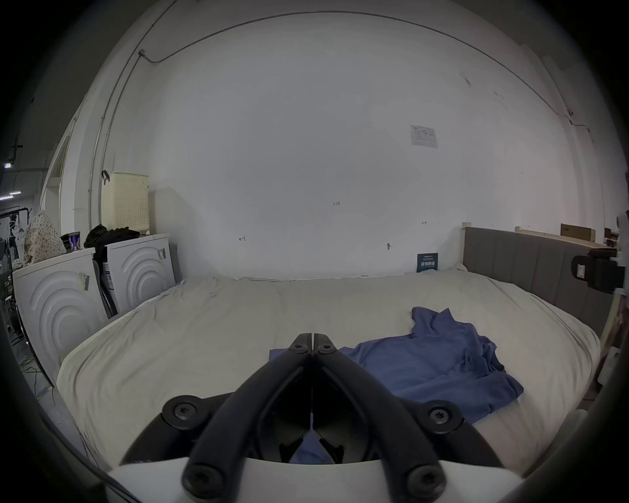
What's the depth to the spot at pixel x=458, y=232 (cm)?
112.8 cm
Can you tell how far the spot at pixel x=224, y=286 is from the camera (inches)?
38.8 in
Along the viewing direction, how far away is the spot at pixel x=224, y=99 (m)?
1.016 m
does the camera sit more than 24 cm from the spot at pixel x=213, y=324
Yes
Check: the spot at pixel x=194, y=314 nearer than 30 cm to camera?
No
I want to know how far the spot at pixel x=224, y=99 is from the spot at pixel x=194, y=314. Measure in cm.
151.9 cm
